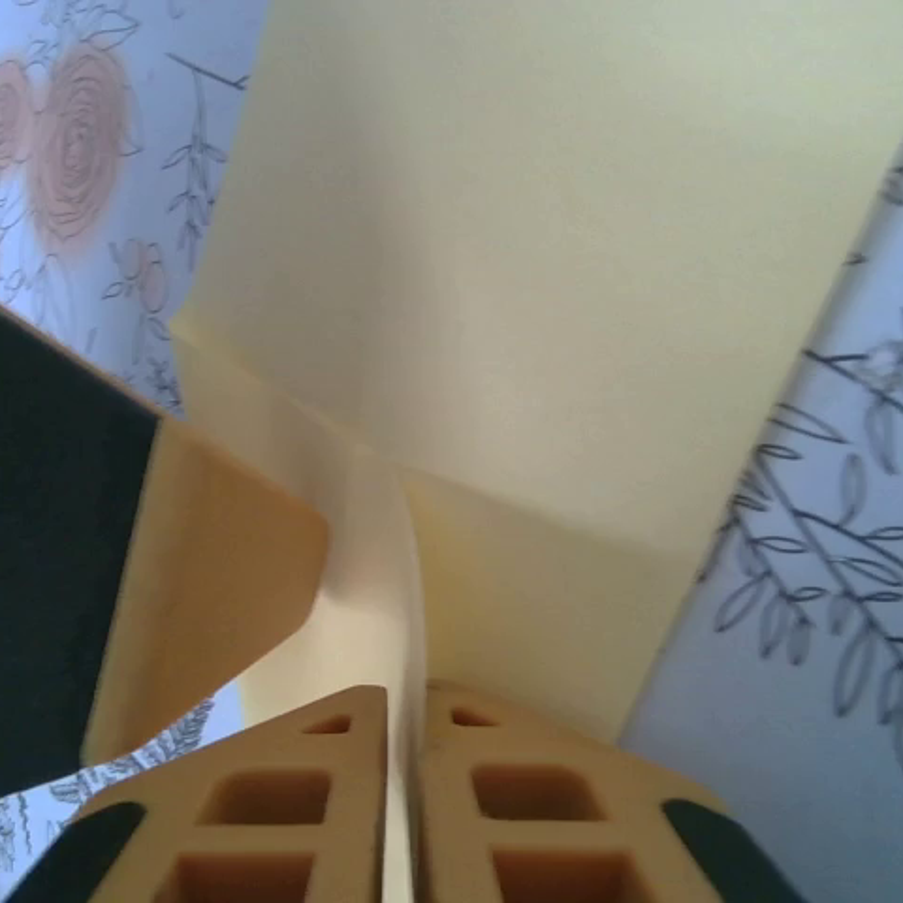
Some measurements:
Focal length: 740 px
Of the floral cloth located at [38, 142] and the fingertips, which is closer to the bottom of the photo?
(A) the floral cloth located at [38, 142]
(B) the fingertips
(B)
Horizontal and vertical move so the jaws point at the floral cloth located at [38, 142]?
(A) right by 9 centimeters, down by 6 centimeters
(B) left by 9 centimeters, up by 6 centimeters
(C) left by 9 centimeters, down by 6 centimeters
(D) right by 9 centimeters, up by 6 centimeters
(B)
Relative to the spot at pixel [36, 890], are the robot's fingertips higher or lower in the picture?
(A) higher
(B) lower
(A)
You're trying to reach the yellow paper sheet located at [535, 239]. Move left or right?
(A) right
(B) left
(A)
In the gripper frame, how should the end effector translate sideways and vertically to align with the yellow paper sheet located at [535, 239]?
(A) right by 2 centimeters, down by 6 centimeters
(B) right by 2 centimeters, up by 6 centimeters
(B)
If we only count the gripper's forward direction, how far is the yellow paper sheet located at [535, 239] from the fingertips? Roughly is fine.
2 centimeters
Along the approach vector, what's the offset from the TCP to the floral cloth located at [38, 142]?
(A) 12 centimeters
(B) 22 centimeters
(A)
